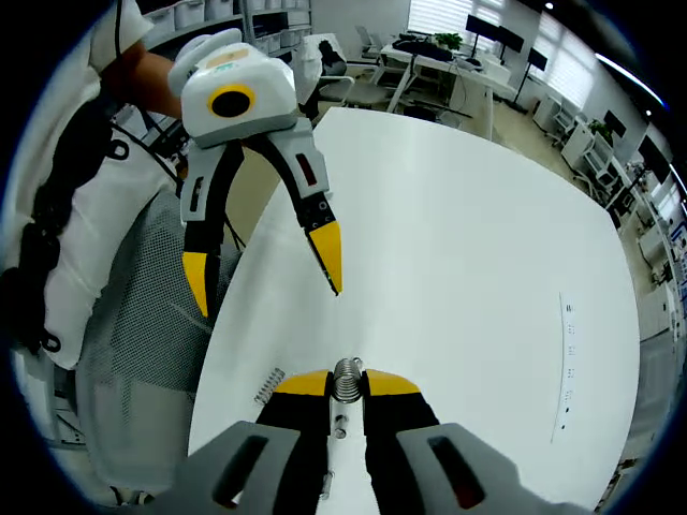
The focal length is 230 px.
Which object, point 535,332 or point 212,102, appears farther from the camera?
point 535,332

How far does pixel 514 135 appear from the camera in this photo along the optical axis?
2.021 meters

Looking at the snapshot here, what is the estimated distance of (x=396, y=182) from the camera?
1.278 feet

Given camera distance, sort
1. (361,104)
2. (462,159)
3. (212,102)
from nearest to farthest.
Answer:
(212,102), (462,159), (361,104)

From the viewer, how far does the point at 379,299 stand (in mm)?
292

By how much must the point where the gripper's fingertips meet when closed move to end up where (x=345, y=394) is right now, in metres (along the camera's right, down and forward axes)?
(-0.005, 0.002, -0.027)

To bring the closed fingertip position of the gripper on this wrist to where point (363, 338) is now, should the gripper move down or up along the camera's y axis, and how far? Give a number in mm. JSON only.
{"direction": "down", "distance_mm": 28}

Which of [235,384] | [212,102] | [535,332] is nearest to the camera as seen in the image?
[212,102]

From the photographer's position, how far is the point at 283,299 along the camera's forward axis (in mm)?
291

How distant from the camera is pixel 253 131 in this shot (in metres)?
0.127

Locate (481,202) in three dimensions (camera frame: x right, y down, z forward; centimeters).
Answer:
(26.2, -12.5, 37.7)

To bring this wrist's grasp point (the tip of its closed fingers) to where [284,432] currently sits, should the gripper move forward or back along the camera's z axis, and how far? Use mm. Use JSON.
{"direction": "back", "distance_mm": 73}

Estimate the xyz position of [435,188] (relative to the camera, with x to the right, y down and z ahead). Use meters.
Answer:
(0.164, -0.146, 0.387)

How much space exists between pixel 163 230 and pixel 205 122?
201 mm

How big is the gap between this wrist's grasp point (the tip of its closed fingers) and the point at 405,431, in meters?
0.076

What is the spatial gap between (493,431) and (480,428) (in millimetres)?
27

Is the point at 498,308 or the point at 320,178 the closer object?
the point at 320,178

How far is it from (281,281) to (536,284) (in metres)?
0.426

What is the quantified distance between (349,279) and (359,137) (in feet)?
1.148

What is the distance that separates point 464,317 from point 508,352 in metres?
0.095

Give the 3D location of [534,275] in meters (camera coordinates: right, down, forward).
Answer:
(0.336, 0.017, 0.306)

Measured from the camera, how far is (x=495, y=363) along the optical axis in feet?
0.809

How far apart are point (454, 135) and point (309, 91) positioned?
1.261 meters

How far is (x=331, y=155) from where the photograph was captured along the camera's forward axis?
42.7 cm

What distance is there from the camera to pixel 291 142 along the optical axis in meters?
0.140

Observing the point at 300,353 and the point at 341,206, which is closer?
the point at 300,353

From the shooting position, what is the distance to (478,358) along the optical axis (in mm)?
251
